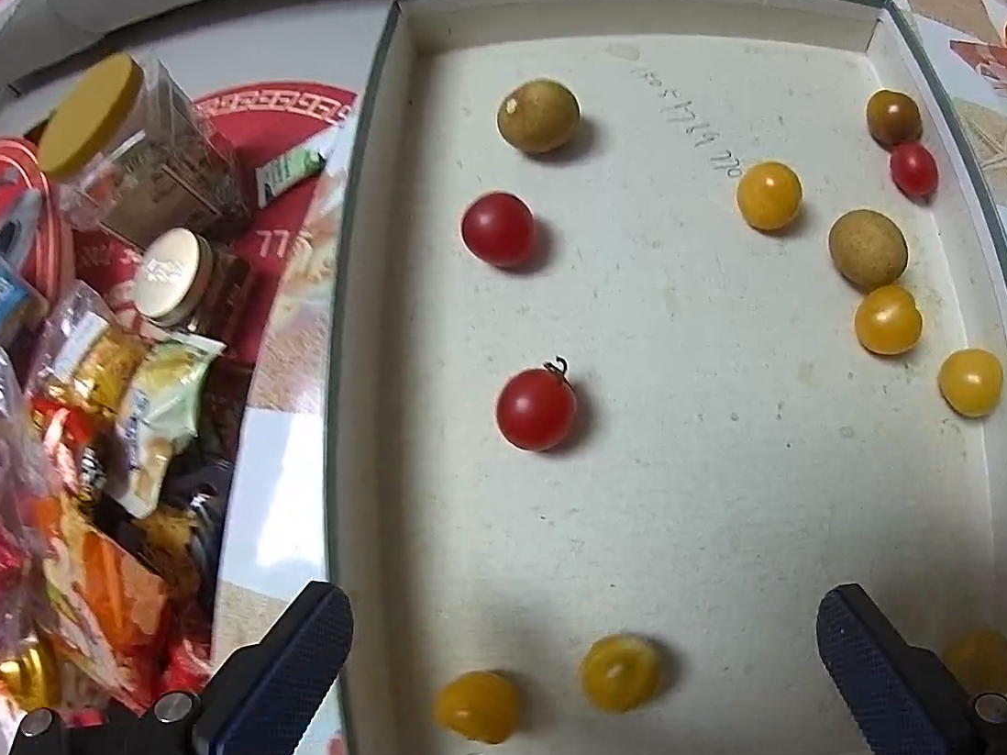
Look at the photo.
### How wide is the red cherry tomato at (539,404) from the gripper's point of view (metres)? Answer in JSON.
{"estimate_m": 0.022}

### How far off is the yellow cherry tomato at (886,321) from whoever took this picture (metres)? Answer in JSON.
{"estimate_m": 0.153}

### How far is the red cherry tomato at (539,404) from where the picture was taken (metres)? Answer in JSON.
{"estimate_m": 0.148}

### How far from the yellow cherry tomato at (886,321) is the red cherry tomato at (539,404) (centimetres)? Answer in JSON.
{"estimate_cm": 10.7}

